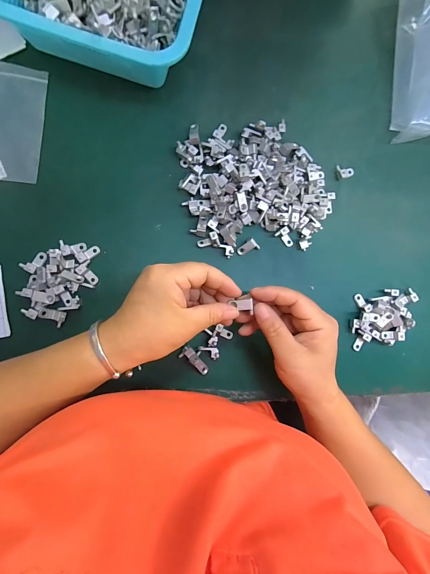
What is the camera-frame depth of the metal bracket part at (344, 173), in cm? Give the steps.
Edges: (335, 172), (354, 172)
Physical size parallel to the image plane ≈ 2.4 cm
Size in pixels = 354 − 335 = 19 px
Focal length ≈ 280 px
Distance = focal length × physical size ÷ size in pixels = 280 × 2.4 ÷ 19 = 35.4 cm
